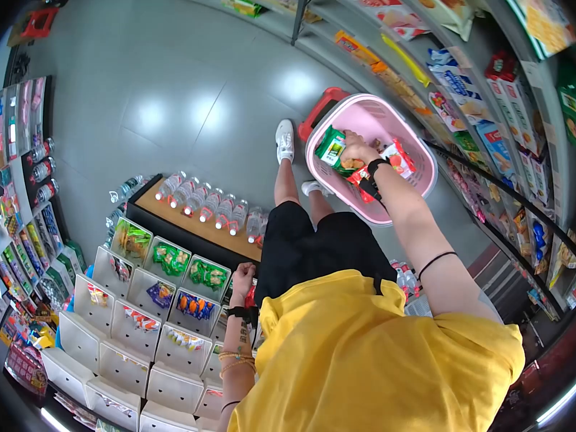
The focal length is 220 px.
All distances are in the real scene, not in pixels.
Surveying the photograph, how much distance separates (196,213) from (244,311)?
30.10 inches

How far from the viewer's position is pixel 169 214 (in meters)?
1.113

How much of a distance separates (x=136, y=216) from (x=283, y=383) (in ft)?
3.677

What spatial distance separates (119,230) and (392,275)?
1202 millimetres

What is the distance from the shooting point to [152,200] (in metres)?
1.080

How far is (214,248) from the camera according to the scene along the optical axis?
1148 millimetres

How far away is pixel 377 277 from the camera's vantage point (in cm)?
51.5

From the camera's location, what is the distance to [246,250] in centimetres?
119.5

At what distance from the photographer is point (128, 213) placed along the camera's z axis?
0.967 metres

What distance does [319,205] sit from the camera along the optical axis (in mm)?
1172

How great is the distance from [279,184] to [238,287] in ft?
1.754

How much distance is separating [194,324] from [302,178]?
1068 mm

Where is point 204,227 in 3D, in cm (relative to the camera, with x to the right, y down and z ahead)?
(-45.8, 6.5, 116.0)

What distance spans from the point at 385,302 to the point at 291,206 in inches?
21.64

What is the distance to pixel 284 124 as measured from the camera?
3.814ft

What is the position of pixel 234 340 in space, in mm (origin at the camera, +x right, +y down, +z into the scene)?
(-142, 329, 510)

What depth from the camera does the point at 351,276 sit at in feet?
1.631

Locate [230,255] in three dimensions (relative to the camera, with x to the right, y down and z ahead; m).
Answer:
(-0.311, 0.217, 1.168)
